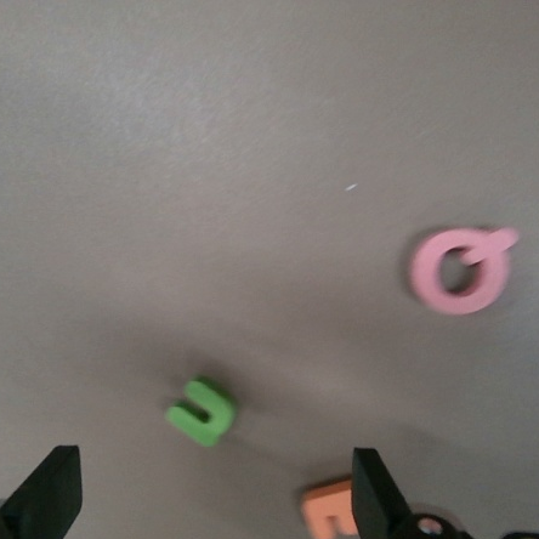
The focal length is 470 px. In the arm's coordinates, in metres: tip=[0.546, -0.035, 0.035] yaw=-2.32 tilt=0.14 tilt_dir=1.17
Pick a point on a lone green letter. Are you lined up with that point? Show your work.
Lone green letter: pixel (203, 412)
Spot straight below the gripper: (234, 425)
Error right in the image ≈ -0.014 m
Error up in the image ≈ 0.006 m
Image right, in the arm's axes = (cos(yaw), sin(yaw)) = (cos(-2.32), sin(-2.32)) = (-0.681, -0.732)
Image up, in the arm's axes = (-sin(yaw), cos(yaw)) = (0.732, -0.681)
Move = error right · image right + error up · image up = -0.014 · (-0.681, -0.732) + 0.006 · (0.732, -0.681) = (0.014, 0.006) m
New position = tip + move = (0.546, -0.035) + (0.014, 0.006) = (0.560, -0.029) m
Length of the move = √(0.014² + 0.006²) = 0.015 m
Lined up (within 0.02 m)? 0.015 < 0.02, so yes
